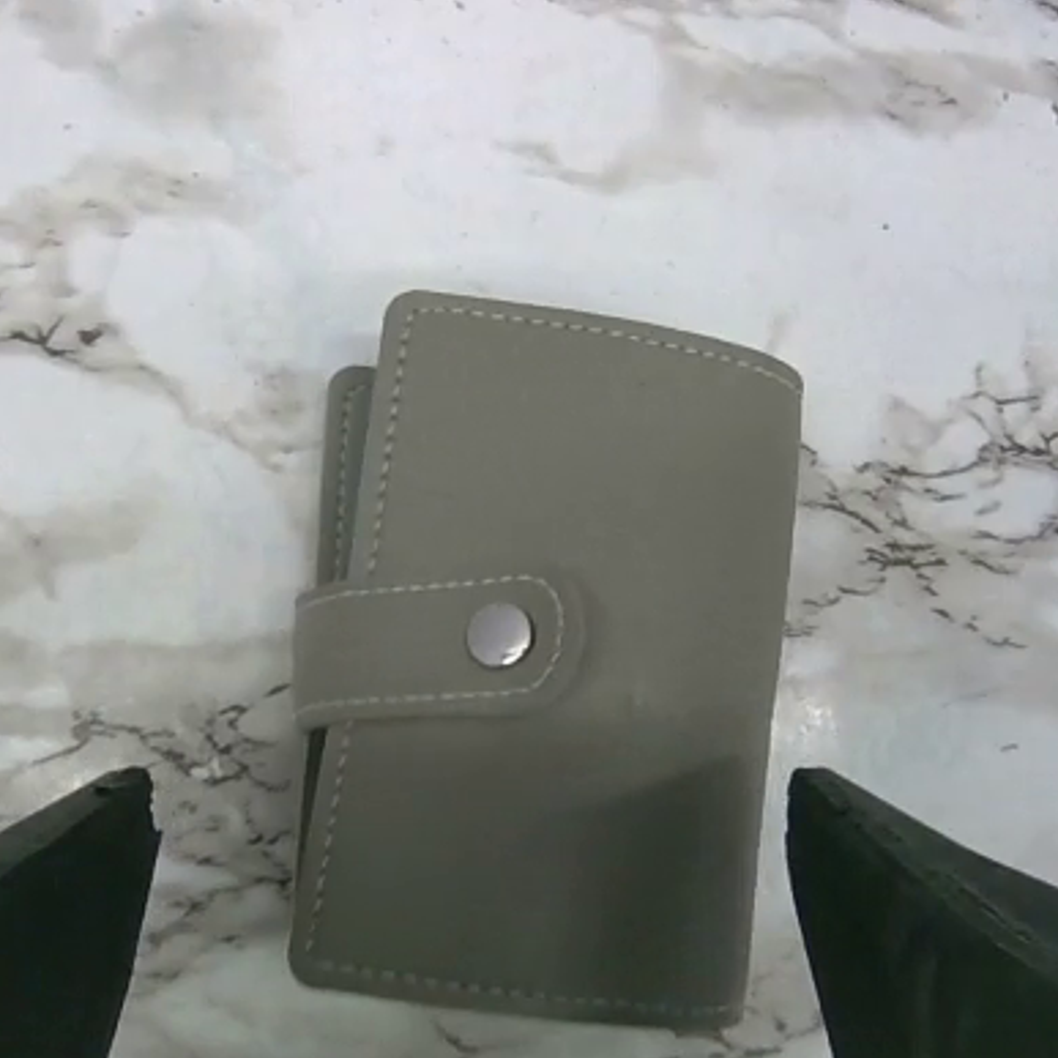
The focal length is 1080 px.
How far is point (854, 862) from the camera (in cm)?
12.0
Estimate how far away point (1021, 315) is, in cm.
19.6
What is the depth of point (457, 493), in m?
0.157
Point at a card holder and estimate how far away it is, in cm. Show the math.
Position in the image: (539, 621)
Edge pixels: (500, 1008), (571, 312)
Size in the image = sqrt((571 - 500)^2 + (1008 - 312)^2) = 700 px
Actual size: about 10.3 cm
Depth = focal length * actual size / size in the image = 1080 * 10.3 / 700 = 15.9 cm
